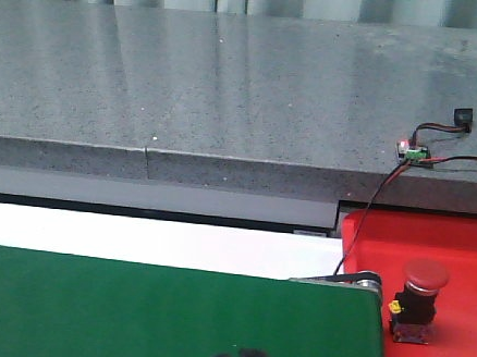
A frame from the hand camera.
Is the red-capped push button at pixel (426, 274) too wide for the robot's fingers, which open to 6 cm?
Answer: no
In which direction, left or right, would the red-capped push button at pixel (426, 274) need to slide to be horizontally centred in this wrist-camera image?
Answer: left
